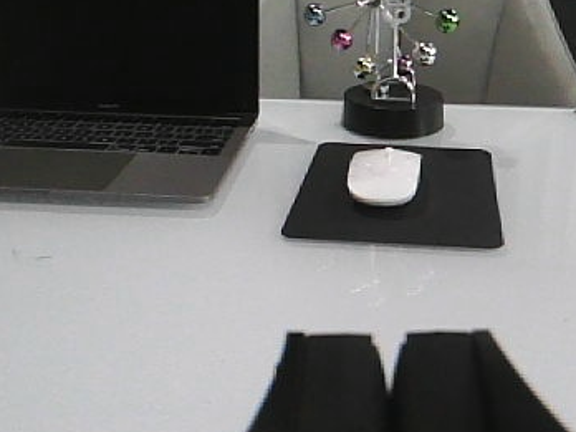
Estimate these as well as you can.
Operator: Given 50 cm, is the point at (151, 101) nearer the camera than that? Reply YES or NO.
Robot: NO
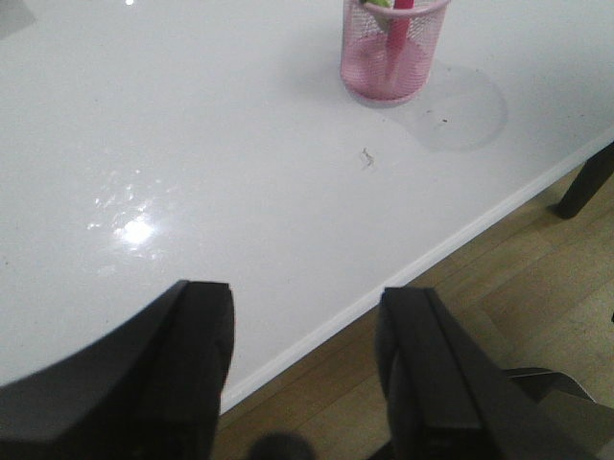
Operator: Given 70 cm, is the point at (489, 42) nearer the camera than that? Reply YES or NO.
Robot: YES
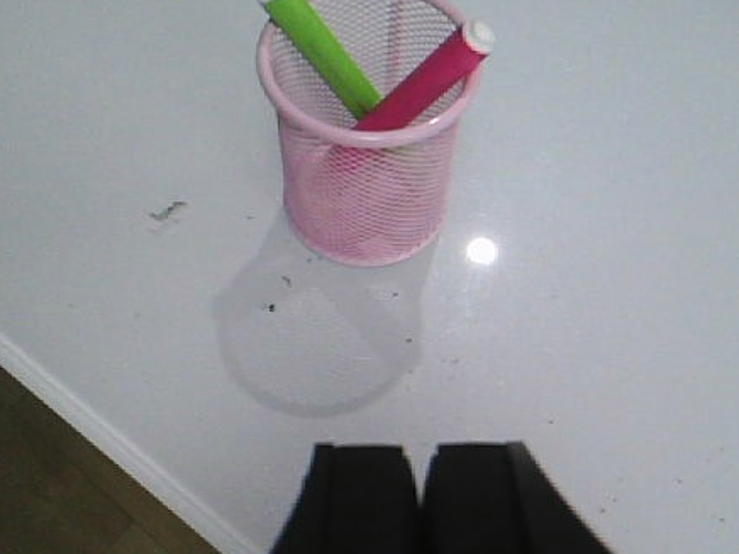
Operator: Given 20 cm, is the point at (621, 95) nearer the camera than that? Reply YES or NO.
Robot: NO
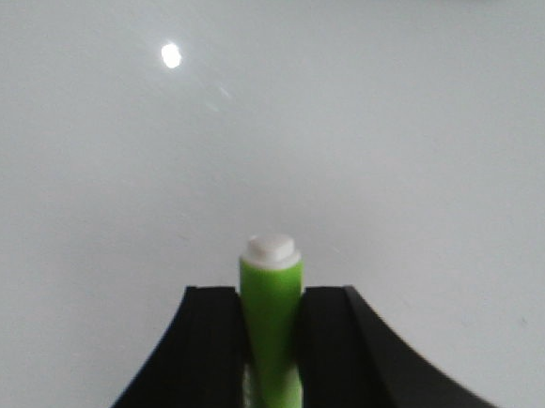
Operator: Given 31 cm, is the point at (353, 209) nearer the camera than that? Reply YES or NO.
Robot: YES
